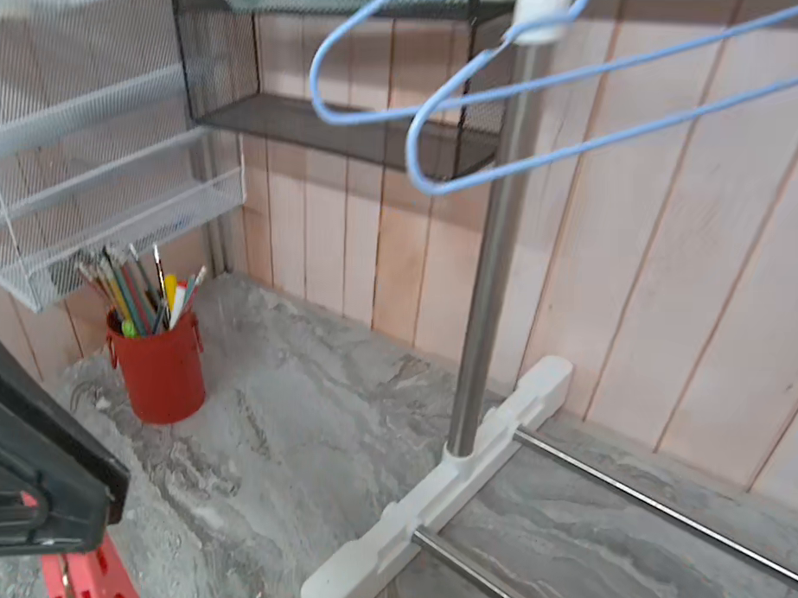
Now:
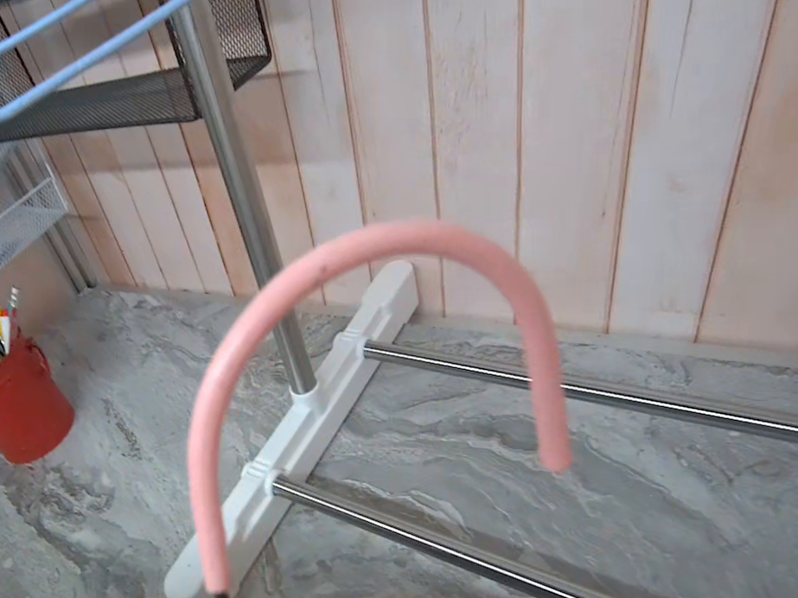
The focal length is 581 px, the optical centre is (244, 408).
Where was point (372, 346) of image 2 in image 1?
[522, 431]
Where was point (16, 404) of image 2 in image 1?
[166, 370]
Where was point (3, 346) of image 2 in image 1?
[170, 314]
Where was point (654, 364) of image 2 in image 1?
[797, 540]
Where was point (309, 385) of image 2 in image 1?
[466, 452]
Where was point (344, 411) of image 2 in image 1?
[482, 482]
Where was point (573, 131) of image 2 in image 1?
[789, 304]
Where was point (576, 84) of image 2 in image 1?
out of view
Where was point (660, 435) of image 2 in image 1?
out of view
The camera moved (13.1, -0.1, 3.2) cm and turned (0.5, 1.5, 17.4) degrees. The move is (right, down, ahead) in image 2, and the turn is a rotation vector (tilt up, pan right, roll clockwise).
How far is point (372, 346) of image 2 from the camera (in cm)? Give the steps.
Same point in image 1: (522, 431)
Lens distortion: small
Without the rotation = (522, 431) rotated by (-0.5, -1.5, -17.4) degrees = (499, 355)
Parallax in x = 499 - 372 = 127 px
Pixels from centre = 499 - 244 = 255 px
Depth = (focal length · move right - pixels from centre · move ahead) / parallax = (581 · 13.1 - 255 · 3.2) / 127 = (7611.1 - 816) / 127 = 6795.1 / 127 = 53.5 cm
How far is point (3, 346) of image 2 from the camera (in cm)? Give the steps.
Same point in image 1: (170, 314)
Lens distortion: small
Without the rotation = (170, 314) rotated by (-0.5, -1.5, -17.4) degrees = (131, 348)
Parallax in x = 131 - 3 = 128 px
Pixels from centre = 131 - 244 = -113 px
Depth = (focal length · move right - pixels from centre · move ahead) / parallax = (581 · 13.1 - (-113) · 3.2) / 128 = (7611.1 - (-361.6)) / 128 = 7972.7 / 128 = 62.3 cm
